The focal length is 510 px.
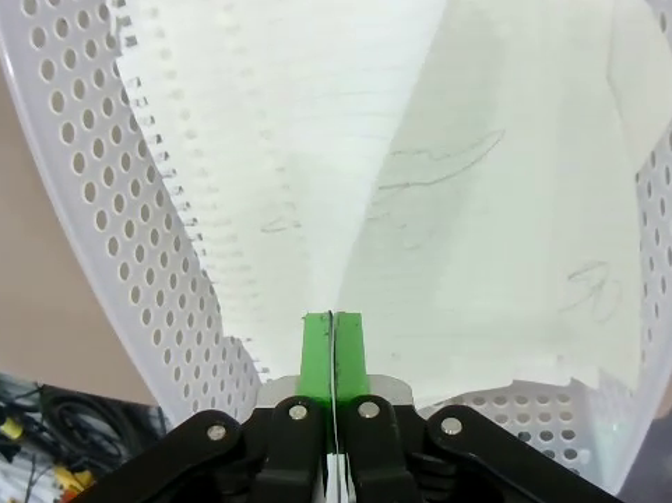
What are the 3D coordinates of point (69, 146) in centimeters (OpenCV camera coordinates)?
(-9.4, -3.6, 15.9)

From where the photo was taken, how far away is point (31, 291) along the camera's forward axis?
1.042 feet

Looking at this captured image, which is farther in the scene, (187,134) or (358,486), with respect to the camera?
(187,134)

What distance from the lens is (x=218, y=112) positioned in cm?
18.9

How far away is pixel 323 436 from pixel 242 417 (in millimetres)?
192

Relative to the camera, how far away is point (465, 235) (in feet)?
0.65

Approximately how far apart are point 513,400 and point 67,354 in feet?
1.05

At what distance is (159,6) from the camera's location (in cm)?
16.7

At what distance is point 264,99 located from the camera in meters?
0.18

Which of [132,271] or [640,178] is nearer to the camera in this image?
[640,178]

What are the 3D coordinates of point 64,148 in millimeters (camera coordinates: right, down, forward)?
(-95, -34, 157)

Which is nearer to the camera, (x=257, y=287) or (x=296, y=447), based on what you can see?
(x=296, y=447)

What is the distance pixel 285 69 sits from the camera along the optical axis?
0.18 m

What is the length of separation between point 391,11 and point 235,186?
94 mm

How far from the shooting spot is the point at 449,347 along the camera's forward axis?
0.24m

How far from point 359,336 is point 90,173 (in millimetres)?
113

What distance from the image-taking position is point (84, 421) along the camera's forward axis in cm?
70.3

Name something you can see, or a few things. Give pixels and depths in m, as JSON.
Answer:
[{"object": "tray", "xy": [57, 119], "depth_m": 0.153}]
